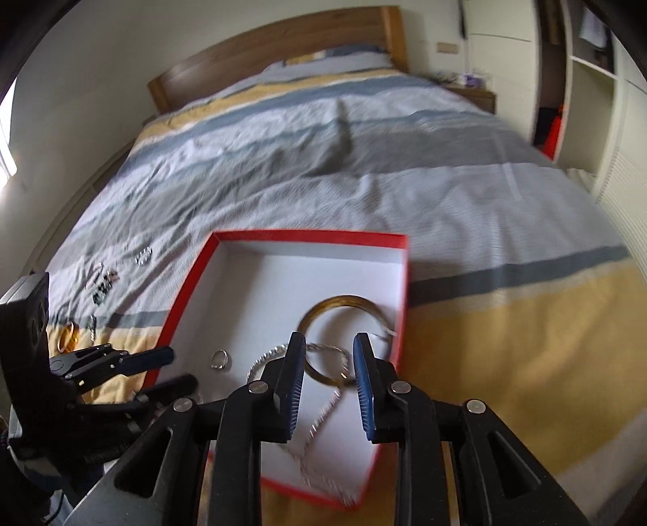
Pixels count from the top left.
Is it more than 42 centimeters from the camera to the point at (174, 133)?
yep

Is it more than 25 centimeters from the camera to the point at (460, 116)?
yep

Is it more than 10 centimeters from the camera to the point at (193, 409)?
nope

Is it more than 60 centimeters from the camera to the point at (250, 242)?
nope

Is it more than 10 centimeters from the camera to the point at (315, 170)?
yep

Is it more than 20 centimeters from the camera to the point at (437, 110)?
yep

